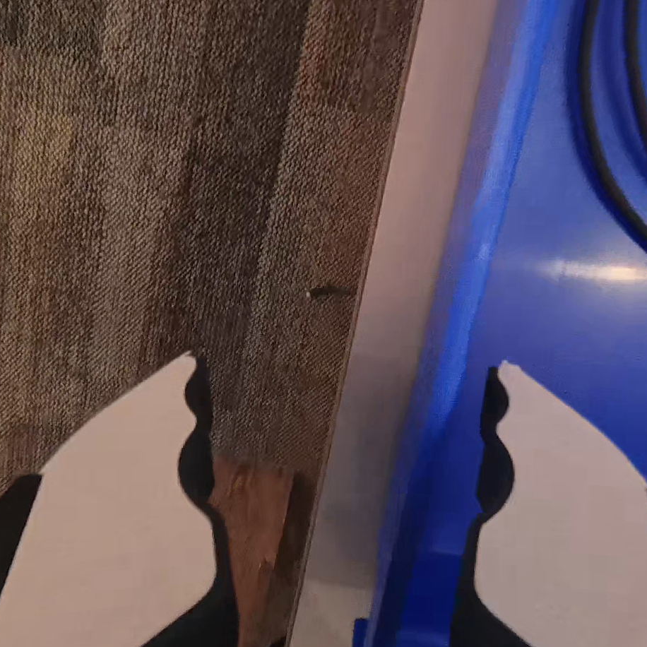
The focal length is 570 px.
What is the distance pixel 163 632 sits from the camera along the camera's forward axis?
0.205 ft

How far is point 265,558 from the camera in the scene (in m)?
0.91

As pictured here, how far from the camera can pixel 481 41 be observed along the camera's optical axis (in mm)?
193

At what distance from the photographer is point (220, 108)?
925mm

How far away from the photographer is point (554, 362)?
20.4 cm

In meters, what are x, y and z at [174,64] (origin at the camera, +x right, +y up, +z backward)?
(-0.216, 0.370, -0.920)

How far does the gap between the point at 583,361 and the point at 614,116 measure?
81 mm

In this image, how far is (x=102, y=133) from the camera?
93.7cm

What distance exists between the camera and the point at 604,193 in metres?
0.20

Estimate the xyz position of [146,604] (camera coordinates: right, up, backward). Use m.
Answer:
(-0.022, -0.035, -0.066)

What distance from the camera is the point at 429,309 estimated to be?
0.664 feet

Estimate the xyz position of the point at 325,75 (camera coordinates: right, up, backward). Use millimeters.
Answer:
(7, 357, -913)

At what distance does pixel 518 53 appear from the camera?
0.329 feet
